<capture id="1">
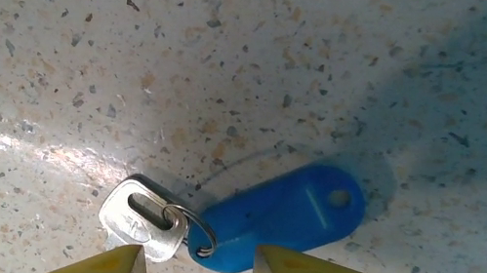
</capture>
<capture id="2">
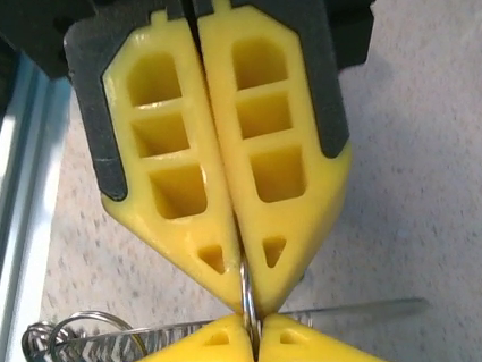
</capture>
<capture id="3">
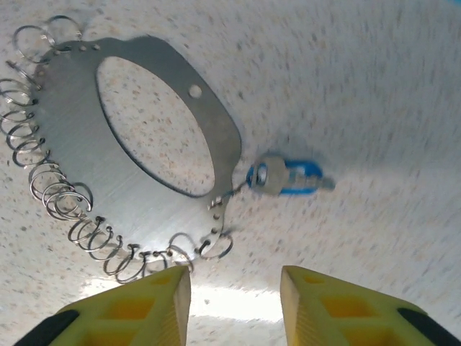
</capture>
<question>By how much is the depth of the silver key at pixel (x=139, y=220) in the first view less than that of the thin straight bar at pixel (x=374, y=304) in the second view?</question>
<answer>229 mm</answer>
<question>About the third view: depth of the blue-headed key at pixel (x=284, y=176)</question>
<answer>about 184 mm</answer>
